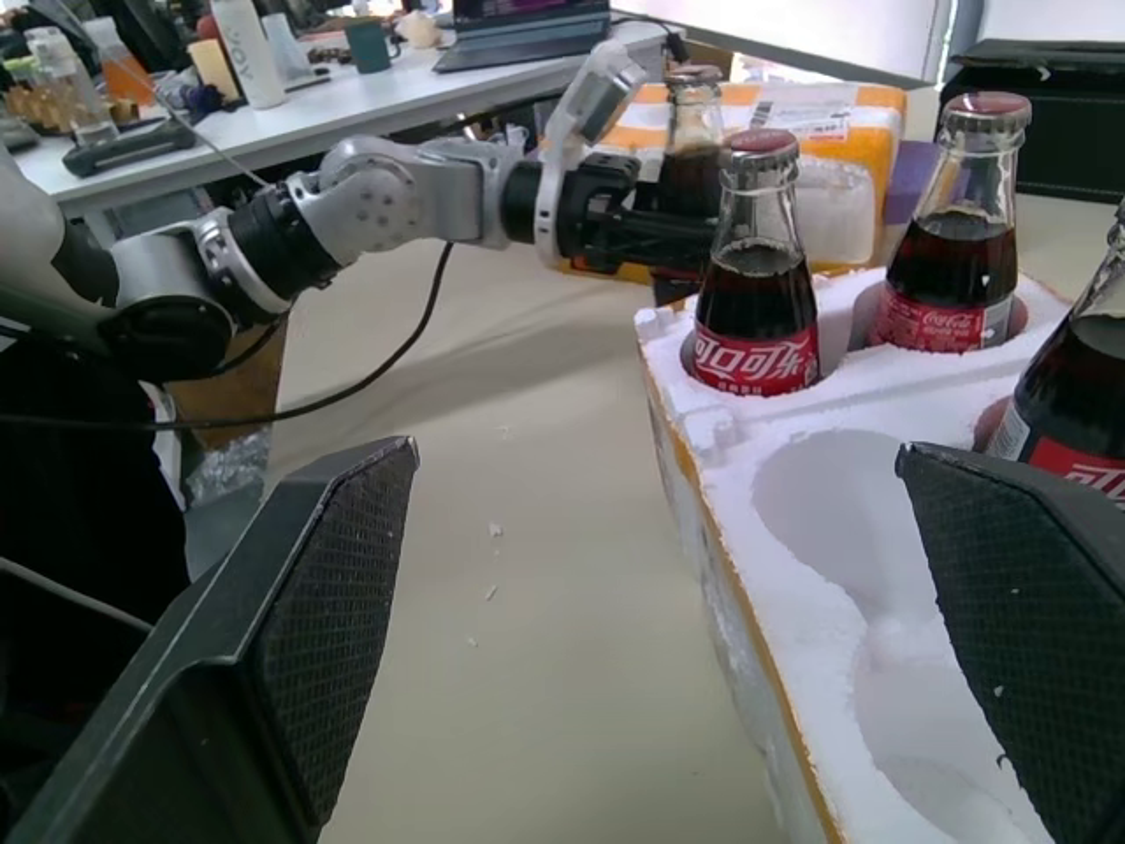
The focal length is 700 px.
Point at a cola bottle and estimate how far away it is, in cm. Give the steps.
Position in the image: (955, 271)
Edge pixels: (935, 351), (980, 94)
Apparent size = sqrt((980 - 935)^2 + (351 - 94)^2) = 261 px
Real size ≈ 9.7 cm
Distance from the camera = focal length * real size / apparent size = 700 * 9.7 / 261 = 26.0 cm
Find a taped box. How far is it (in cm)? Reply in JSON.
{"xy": [862, 713], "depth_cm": 18.0}
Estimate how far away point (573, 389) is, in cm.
45.4
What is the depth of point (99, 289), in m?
0.39
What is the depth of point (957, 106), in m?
0.25
